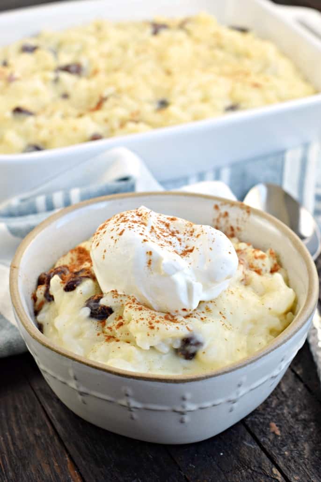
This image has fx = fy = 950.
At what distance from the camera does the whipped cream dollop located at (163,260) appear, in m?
0.389 m
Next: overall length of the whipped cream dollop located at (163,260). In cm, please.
6.0 cm
